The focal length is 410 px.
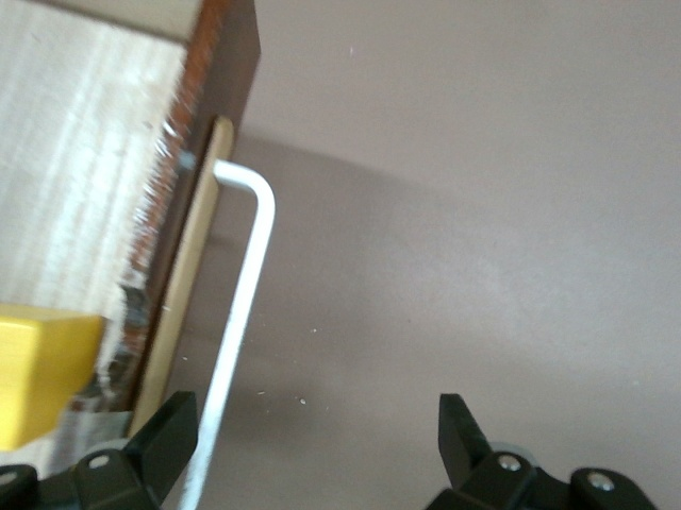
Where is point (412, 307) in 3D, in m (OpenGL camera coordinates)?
(0.055, -0.038, -0.331)

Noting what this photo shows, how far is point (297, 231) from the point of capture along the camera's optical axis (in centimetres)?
33.3

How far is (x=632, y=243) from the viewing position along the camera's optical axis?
1.131 ft

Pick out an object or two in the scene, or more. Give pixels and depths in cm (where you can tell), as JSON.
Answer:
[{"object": "block", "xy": [37, 367], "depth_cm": 15.7}, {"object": "handle", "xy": [248, 276]}]

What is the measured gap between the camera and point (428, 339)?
1.079 feet

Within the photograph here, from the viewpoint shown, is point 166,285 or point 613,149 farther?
point 613,149

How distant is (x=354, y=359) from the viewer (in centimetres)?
32.4

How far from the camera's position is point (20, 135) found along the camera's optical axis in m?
0.21

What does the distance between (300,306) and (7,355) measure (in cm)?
19.6

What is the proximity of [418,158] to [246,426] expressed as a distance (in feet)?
0.83

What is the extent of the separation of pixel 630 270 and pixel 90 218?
394 mm

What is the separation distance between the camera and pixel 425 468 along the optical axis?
31.9 cm

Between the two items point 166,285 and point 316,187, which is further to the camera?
point 316,187

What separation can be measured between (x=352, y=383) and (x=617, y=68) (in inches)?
14.00

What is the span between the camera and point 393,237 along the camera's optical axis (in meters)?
0.34

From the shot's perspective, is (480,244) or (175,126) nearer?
(175,126)

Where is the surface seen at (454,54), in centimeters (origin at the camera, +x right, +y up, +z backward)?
(9.6, 17.7, -35.4)

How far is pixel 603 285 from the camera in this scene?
34.0 centimetres
